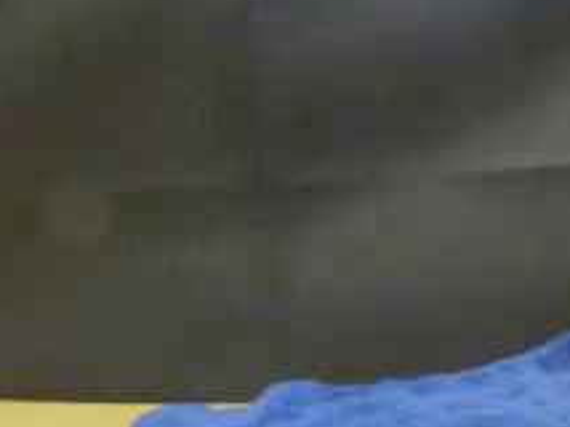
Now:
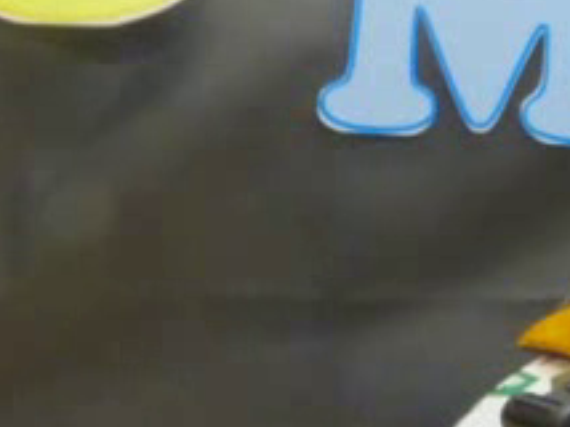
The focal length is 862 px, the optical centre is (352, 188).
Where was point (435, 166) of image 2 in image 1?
[375, 13]
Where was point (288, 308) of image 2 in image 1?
[209, 202]
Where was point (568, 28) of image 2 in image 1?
out of view
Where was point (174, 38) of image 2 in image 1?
out of view
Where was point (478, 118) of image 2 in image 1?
out of view
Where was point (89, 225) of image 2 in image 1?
out of view
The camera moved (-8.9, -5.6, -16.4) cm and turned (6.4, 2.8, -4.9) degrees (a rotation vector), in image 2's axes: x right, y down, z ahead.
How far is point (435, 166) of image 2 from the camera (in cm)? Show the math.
Match in image 1: (375, 13)
Lens distortion: too large to triangulate
Depth ≈ 86.1 cm
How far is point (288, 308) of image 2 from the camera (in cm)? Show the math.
Match in image 1: (209, 202)
Lens distortion: too large to triangulate
Depth ≈ 83.4 cm
